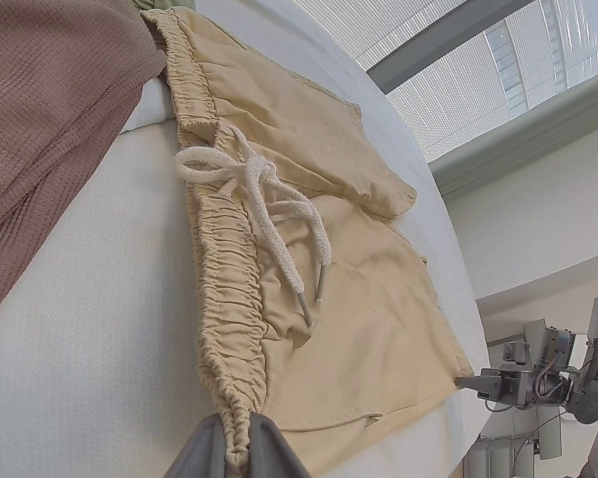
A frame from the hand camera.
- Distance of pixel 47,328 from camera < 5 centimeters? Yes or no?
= No.
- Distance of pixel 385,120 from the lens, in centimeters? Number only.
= 90.2
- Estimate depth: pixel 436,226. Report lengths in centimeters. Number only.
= 81.5
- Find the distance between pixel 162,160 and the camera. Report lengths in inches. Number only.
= 6.5
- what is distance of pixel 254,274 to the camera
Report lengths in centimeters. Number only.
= 12.8
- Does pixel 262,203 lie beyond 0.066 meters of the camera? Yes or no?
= Yes.
